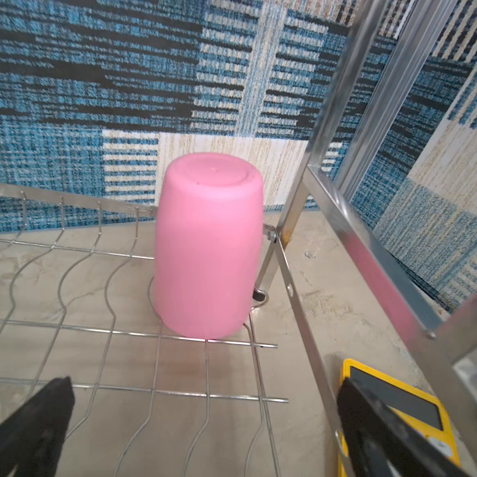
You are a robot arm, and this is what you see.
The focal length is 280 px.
Are the robot's fingers to the left of the yellow calculator?
Options: No | Yes
Answer:
Yes
In the photo, is the opaque pink tumbler further right or further left than the yellow calculator?
Options: right | left
Answer:
left
To get to the opaque pink tumbler, does the yellow calculator need to travel up or down in the frame?
Options: up | down
Answer:
up
Would carrying the opaque pink tumbler to the yellow calculator move it farther from the camera or closer to the camera?
Options: closer | farther
Answer:
farther
